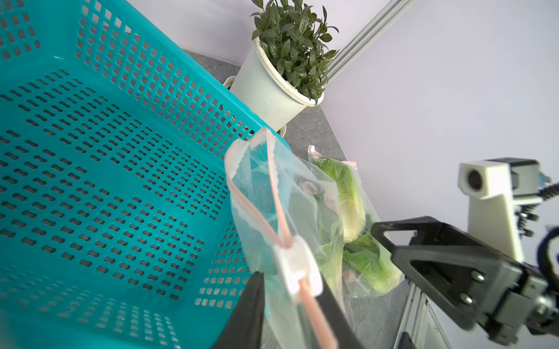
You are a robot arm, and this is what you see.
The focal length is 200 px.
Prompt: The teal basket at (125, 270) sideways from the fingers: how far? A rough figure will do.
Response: Left 17 cm

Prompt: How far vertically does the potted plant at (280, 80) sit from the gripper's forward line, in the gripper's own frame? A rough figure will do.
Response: Up 7 cm

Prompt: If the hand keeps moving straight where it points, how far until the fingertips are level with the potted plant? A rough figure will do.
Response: Approx. 27 cm

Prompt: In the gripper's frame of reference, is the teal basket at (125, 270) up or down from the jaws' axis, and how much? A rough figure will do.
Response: Down 9 cm

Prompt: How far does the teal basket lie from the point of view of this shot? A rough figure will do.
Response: Approx. 21 cm

